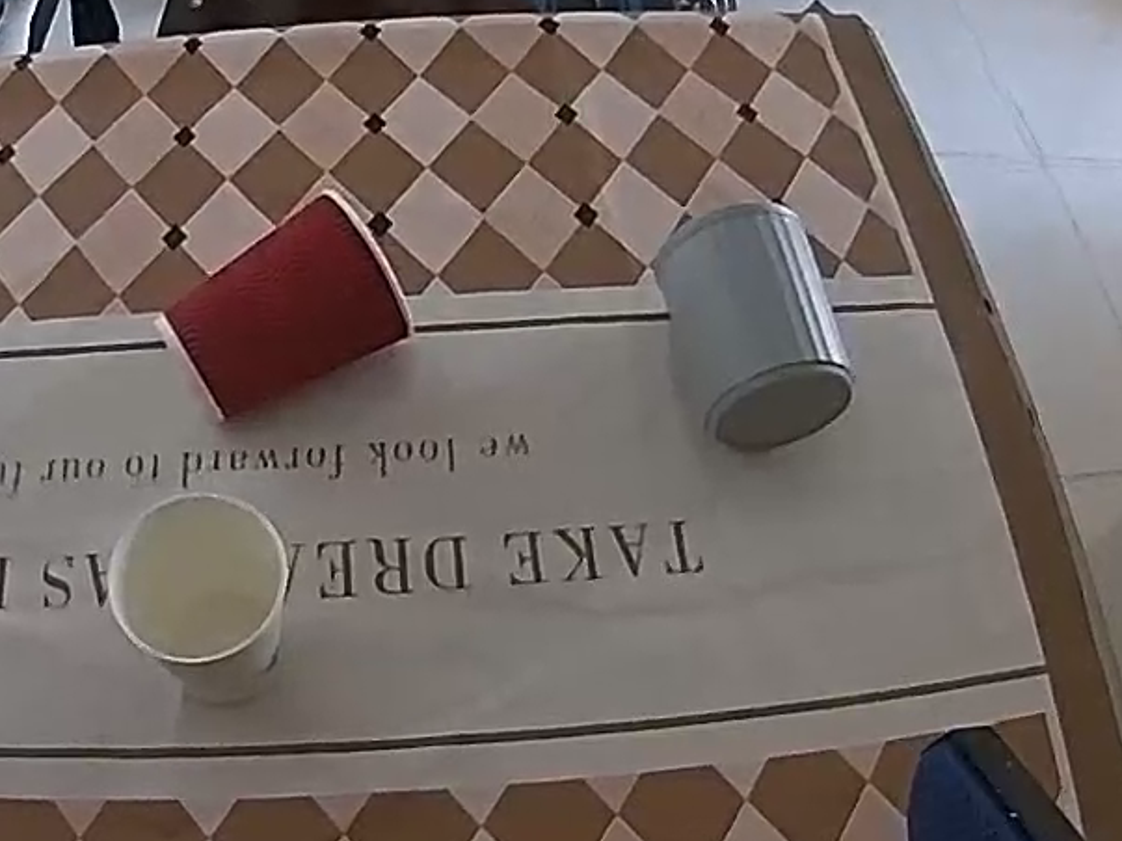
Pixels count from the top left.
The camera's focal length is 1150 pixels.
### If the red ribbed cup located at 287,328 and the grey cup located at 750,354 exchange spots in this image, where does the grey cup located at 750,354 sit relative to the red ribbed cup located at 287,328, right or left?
left

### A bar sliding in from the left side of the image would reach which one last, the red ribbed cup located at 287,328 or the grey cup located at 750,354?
the grey cup

